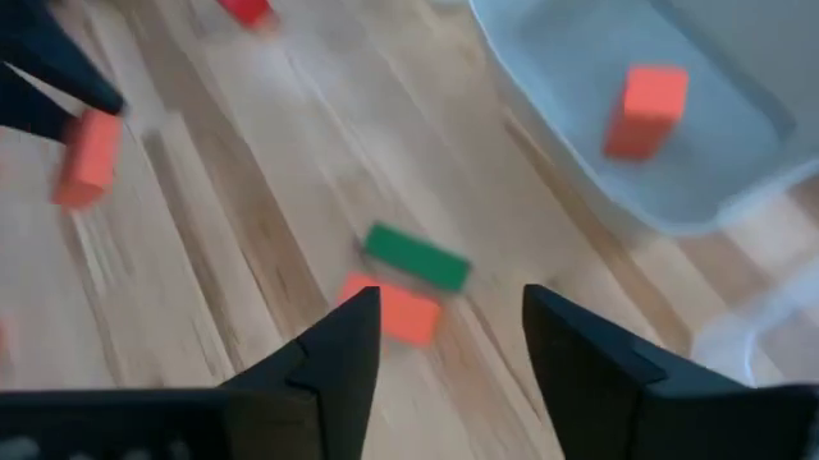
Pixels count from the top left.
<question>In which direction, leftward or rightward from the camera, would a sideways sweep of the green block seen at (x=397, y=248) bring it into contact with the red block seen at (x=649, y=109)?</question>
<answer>rightward</answer>
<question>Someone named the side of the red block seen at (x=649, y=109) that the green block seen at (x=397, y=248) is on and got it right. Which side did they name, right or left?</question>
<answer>left</answer>
